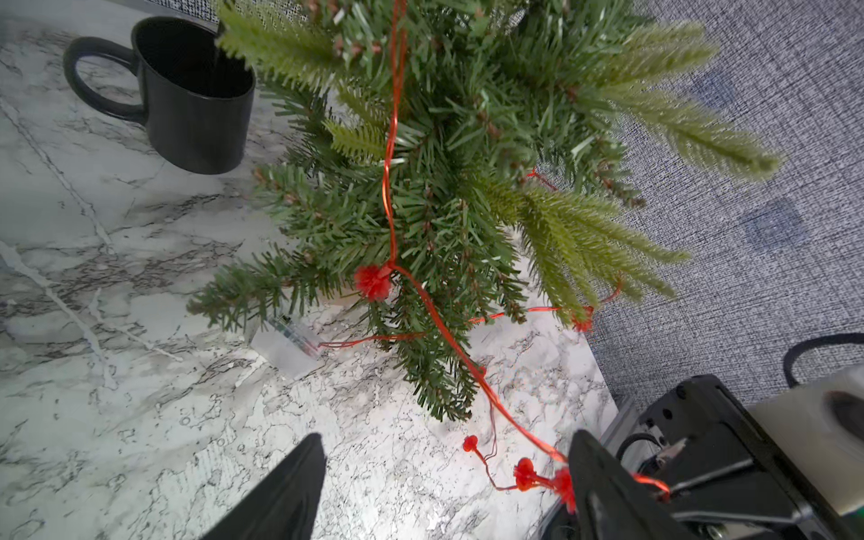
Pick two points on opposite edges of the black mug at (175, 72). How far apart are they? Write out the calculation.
True size ≈ 10.2 cm
Endpoints: (140, 123), (207, 28)
Size in the image = √((207 - 140)² + (123 - 28)²) = 116 px
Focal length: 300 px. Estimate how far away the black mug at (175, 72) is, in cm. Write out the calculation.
Distance = focal length · true size / size in the image = 300 · 10.2 / 116 = 26.4 cm
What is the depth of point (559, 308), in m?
0.194
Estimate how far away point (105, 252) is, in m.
0.244
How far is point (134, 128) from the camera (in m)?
0.288
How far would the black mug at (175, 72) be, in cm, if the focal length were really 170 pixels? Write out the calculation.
Distance = focal length · true size / size in the image = 170 · 10.2 / 116 = 14.9 cm
